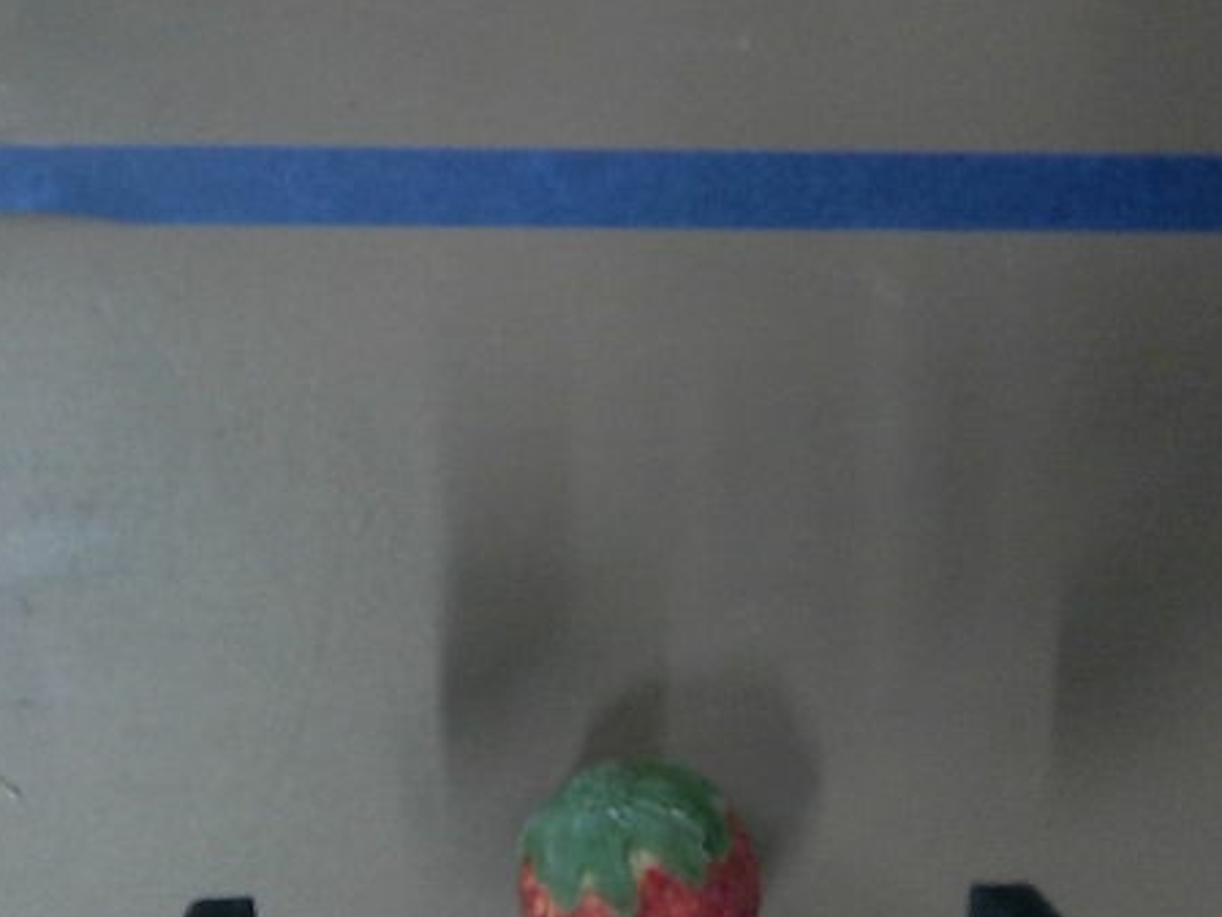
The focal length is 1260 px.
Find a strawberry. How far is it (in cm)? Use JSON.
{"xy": [635, 863], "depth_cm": 15.5}
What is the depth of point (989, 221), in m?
0.16
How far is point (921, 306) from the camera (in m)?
0.17
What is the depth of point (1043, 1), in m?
0.16
